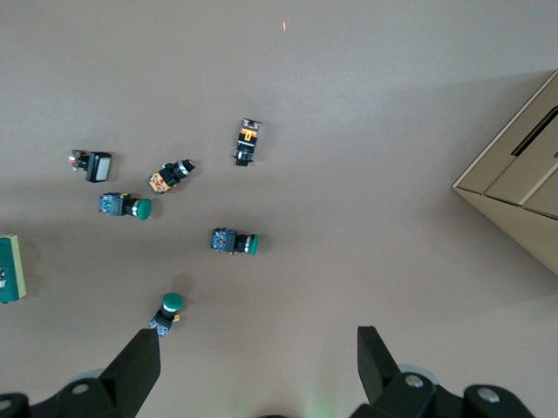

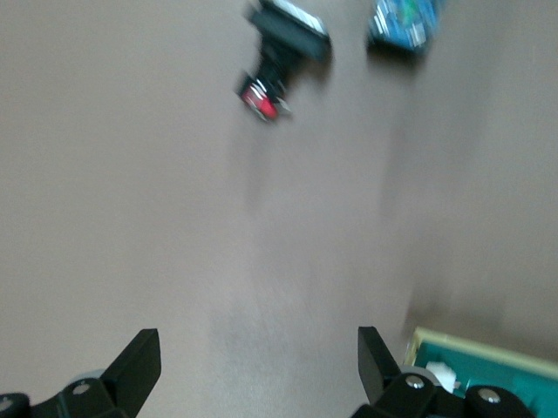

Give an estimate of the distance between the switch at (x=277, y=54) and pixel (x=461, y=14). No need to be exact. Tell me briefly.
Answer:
Estimated: 12 cm.
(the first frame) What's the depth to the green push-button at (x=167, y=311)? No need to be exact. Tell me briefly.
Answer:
Somewhere near 61 cm.
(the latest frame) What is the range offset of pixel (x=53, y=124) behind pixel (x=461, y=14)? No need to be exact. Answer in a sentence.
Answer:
It's 5 cm deeper.
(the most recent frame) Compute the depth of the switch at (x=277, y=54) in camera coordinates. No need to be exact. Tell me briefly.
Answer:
21 cm or so.
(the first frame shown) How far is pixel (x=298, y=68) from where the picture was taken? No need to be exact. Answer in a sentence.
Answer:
It's roughly 54 cm from the lens.
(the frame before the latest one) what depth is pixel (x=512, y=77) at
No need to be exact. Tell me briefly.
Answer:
About 54 cm.
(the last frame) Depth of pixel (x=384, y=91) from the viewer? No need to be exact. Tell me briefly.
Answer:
22 cm from the camera.
